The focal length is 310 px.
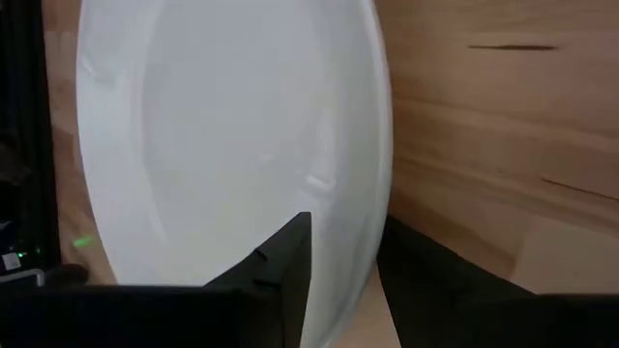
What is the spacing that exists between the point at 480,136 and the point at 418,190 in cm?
2.4

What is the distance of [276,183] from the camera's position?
13.7 centimetres

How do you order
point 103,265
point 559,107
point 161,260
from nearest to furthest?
point 559,107
point 161,260
point 103,265

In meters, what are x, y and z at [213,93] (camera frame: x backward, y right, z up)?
(-0.159, -0.050, 0.043)

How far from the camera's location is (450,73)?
0.087m

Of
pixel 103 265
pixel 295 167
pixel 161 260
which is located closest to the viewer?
pixel 295 167

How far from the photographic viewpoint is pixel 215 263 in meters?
0.168

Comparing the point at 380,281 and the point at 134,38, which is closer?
the point at 380,281

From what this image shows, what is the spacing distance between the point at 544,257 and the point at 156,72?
20.6cm

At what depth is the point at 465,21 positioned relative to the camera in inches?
3.26

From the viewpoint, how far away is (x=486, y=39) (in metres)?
0.080

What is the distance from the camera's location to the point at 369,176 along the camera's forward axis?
10.3 cm

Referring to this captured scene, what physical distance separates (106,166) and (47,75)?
0.765 feet

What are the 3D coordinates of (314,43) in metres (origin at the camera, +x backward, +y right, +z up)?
(-0.117, 0.001, 0.050)

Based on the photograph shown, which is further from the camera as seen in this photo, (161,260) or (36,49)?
(36,49)

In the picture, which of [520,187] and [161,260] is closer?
[520,187]

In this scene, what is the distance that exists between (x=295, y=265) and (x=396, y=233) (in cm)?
3.3

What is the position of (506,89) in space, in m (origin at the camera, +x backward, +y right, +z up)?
(-0.079, 0.049, 0.022)

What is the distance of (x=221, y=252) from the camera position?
0.542ft

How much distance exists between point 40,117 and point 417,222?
44.8cm

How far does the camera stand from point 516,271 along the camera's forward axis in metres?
0.082

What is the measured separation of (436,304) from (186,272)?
15.3 centimetres

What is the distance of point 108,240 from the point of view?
7.95 inches
